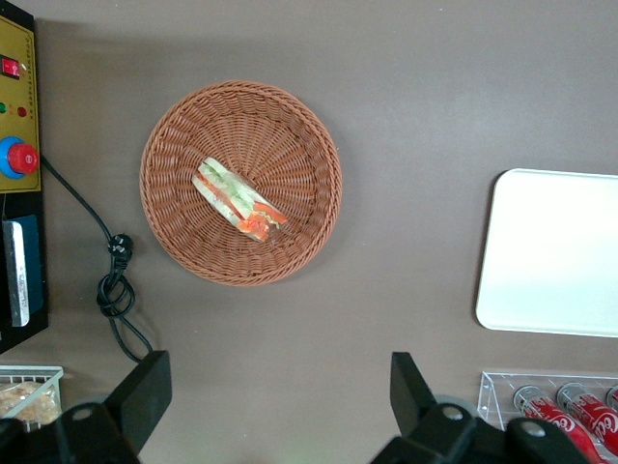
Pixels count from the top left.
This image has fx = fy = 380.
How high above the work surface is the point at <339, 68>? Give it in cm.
approximately 0.0 centimeters

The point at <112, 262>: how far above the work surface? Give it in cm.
approximately 1.7 centimeters

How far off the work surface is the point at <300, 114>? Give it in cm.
approximately 5.8 centimeters

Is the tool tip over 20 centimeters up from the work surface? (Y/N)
Y

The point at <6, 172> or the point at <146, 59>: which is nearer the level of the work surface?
the point at <146, 59>

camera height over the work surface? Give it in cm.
approximately 59.4 centimeters

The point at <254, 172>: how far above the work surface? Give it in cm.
approximately 1.8 centimeters

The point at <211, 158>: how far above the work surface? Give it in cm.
approximately 3.3 centimeters

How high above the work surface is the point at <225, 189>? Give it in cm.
approximately 8.8 centimeters

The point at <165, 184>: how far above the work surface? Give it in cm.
approximately 2.7 centimeters

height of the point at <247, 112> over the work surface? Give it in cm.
approximately 1.6 centimeters

